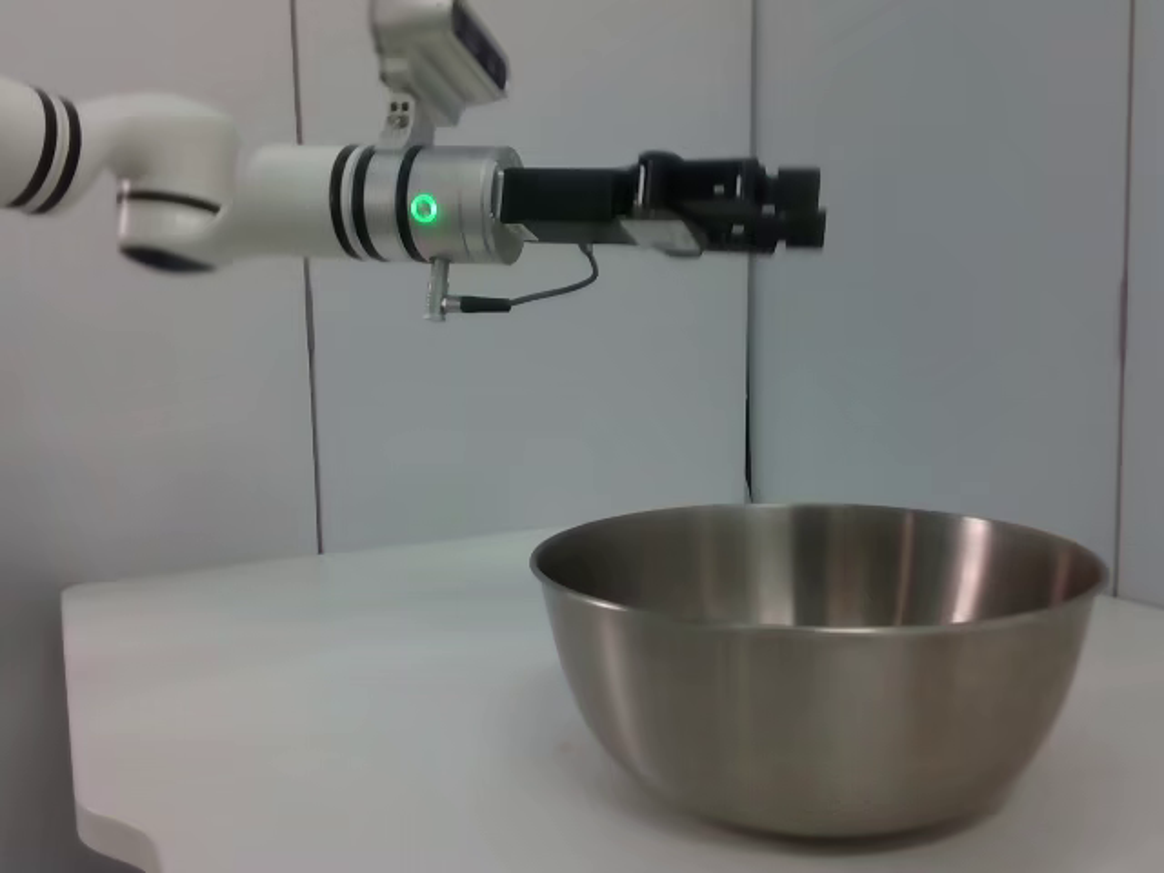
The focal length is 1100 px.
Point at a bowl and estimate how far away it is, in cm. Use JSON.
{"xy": [819, 664], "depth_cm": 35.3}
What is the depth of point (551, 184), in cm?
52.9
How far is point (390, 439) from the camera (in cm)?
88.8
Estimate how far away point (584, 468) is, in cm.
97.3
